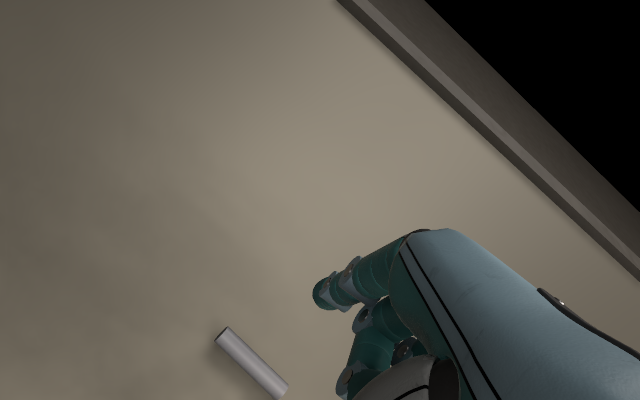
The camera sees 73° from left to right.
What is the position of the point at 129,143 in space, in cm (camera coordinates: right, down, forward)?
(-11.2, -3.3, 25.4)

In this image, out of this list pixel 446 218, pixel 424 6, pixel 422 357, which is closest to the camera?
pixel 422 357

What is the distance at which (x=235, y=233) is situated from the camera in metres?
0.265

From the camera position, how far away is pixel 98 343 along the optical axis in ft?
0.624

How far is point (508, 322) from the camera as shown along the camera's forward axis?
88 millimetres

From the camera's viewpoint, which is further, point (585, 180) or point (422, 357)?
point (585, 180)

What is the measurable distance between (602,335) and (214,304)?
18.8cm

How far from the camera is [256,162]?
0.309 m

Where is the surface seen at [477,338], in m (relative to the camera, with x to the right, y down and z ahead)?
(0.032, 0.028, 0.089)

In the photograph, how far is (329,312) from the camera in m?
0.277

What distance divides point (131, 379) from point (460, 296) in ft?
0.515

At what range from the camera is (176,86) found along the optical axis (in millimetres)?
301

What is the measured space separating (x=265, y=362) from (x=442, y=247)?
139 mm

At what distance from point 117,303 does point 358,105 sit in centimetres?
31.0

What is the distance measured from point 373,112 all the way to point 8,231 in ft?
1.123

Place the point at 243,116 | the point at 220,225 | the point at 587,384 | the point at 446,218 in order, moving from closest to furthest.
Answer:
the point at 587,384 < the point at 220,225 < the point at 243,116 < the point at 446,218

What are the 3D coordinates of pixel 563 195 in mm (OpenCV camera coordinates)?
(361, -7, 640)

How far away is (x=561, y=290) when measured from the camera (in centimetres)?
49.9

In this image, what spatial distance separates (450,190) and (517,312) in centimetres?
38.8

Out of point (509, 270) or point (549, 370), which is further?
point (509, 270)

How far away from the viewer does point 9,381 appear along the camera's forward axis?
0.543 ft

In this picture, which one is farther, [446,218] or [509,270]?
[446,218]

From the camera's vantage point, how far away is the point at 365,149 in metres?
0.406
